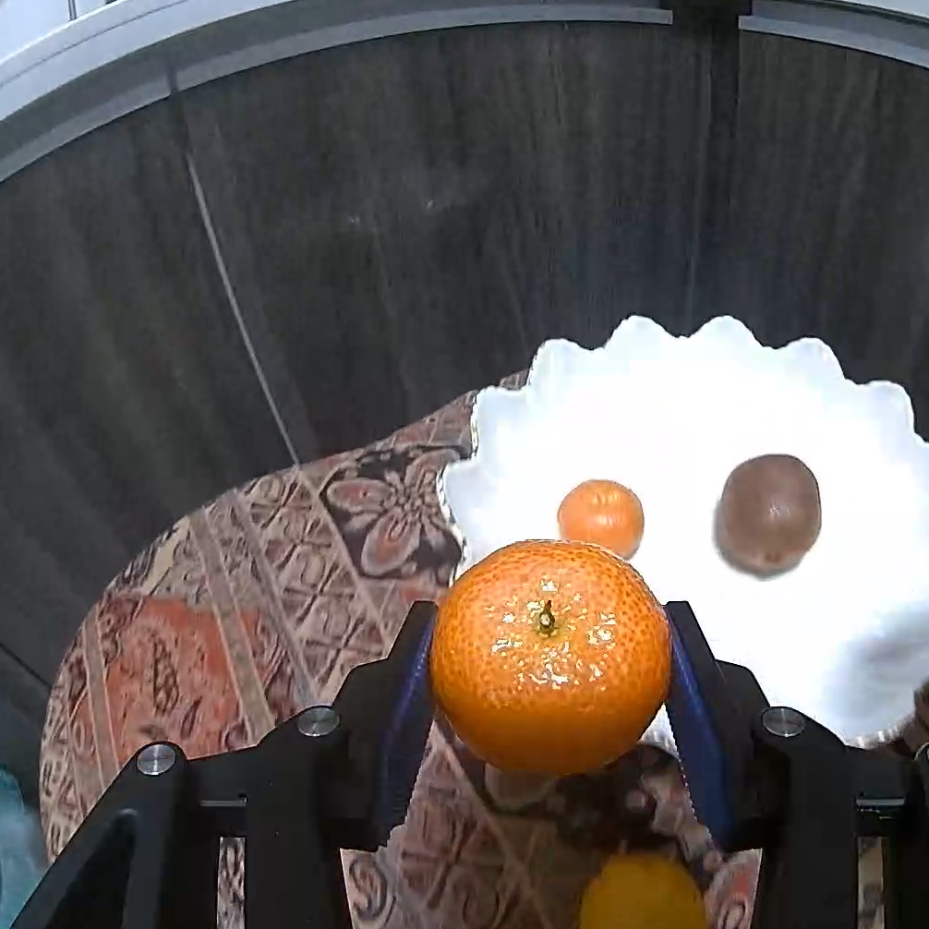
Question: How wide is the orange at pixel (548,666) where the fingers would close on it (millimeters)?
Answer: 41

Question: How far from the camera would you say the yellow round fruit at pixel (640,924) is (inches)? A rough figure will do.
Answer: 6

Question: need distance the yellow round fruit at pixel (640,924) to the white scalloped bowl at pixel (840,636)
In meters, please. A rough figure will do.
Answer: 0.18

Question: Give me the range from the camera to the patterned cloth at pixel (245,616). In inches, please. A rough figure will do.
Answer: 11

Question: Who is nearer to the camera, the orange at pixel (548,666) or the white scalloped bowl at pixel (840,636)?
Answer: orange

